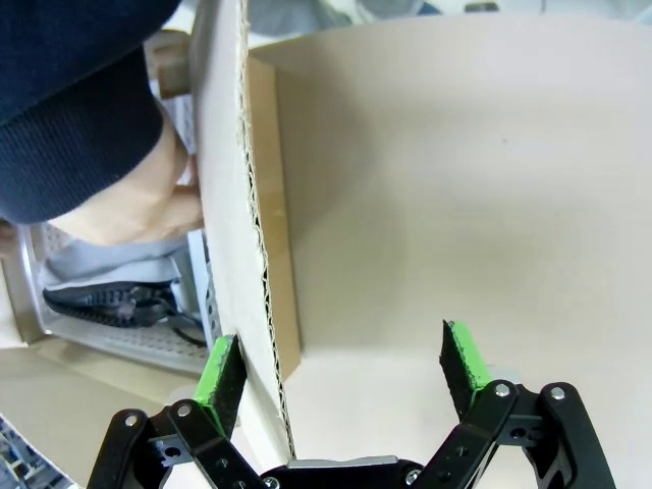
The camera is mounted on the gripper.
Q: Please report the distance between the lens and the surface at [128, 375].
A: 27.2 centimetres
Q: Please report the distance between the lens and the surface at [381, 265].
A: 27.6 centimetres
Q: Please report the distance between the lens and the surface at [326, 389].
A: 31.7 centimetres
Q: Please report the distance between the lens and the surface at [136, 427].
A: 8.5 centimetres
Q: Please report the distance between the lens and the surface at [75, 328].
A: 35.9 centimetres
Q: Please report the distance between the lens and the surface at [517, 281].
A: 24.1 centimetres
